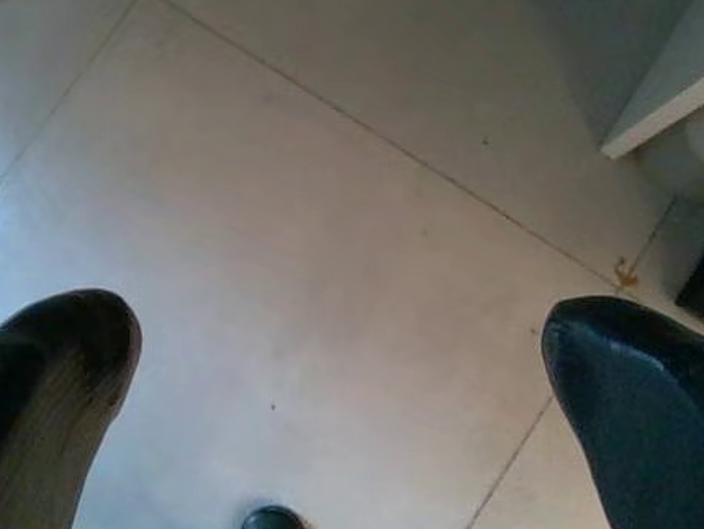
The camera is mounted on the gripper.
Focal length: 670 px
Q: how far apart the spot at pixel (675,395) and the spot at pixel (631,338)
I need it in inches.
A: 0.4 inches
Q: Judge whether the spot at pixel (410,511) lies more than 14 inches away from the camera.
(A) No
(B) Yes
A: B
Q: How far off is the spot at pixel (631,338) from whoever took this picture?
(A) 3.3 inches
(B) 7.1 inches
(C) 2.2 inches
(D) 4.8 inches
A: A
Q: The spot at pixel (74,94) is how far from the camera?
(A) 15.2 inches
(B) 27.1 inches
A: B
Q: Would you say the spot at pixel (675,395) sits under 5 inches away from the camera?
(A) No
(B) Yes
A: B
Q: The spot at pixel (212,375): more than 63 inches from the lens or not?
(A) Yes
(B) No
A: B
